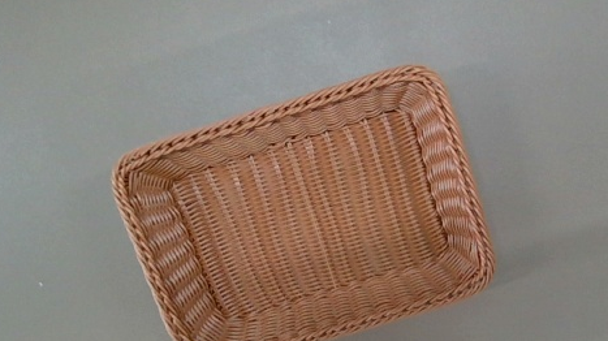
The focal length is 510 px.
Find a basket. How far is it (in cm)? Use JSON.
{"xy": [292, 224], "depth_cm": 56.1}
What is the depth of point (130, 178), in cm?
48.9
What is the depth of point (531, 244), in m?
0.581
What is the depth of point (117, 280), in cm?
56.7
